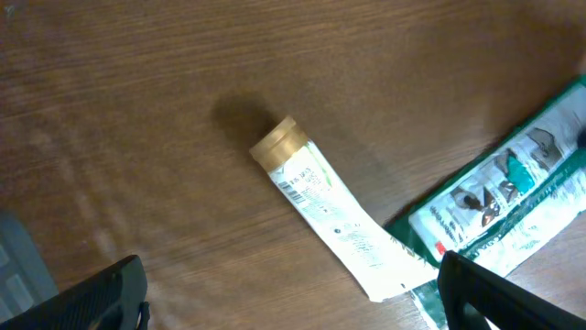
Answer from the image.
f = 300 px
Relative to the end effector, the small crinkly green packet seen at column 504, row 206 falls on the right.
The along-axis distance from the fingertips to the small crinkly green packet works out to 19.9cm.
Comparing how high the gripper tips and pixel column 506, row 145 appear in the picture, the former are lower.
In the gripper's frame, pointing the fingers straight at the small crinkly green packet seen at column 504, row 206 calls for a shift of 23.0cm to the right and 10.9cm down.
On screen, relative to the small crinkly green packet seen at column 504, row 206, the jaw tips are lower.
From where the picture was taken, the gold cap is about 23.9cm away.
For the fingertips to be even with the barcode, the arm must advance 14.6cm.
